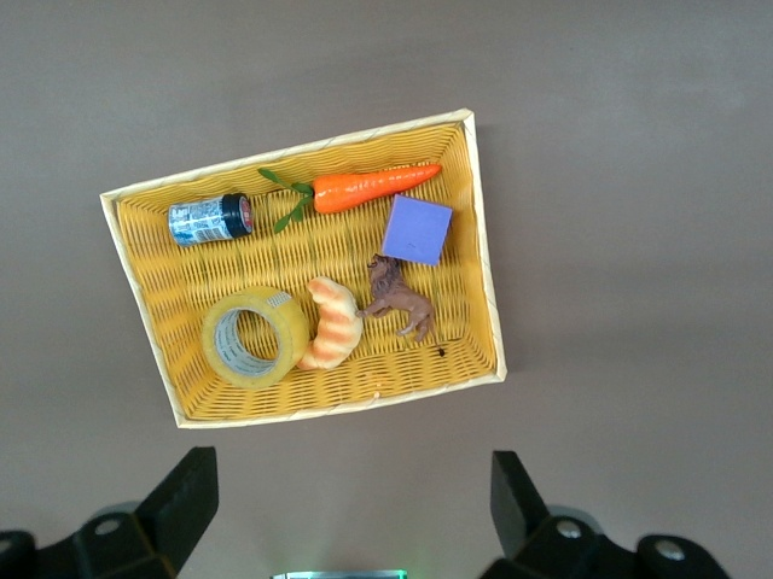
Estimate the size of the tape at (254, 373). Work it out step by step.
Physical size ≈ 11.8 cm
Edges: (211, 366), (299, 308)
Size in pixels = √((299 - 211)² + (366 - 308)²) = 105 px
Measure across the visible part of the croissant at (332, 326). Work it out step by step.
Physical size ≈ 10.1 cm
Edges: (327, 368), (338, 283)
Size in pixels = √((338 - 327)² + (368 - 283)²) = 86 px
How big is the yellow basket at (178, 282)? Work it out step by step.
Physical size ≈ 37.9 cm
Edges: (143, 318), (485, 244)
Size in pixels = √((485 - 143)² + (318 - 244)²) = 350 px
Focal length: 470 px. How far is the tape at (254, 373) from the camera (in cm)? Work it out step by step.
Depth = focal length × physical size / size in pixels = 470 × 11.8 / 105 = 52.8 cm
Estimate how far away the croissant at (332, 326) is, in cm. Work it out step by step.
Depth = focal length × physical size / size in pixels = 470 × 10.1 / 86 = 55.2 cm
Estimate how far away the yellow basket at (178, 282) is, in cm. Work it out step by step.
Depth = focal length × physical size / size in pixels = 470 × 37.9 / 350 = 50.9 cm
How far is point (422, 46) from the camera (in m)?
0.50
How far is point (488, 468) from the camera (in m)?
0.61
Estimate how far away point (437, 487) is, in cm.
61.8
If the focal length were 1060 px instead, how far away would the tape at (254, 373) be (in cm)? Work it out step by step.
Depth = focal length × physical size / size in pixels = 1060 × 11.8 / 105 = 119.1 cm
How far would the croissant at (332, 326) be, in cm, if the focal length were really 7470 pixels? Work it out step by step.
Depth = focal length × physical size / size in pixels = 7470 × 10.1 / 86 = 877.3 cm
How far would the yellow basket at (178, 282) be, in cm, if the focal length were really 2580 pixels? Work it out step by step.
Depth = focal length × physical size / size in pixels = 2580 × 37.9 / 350 = 279.4 cm
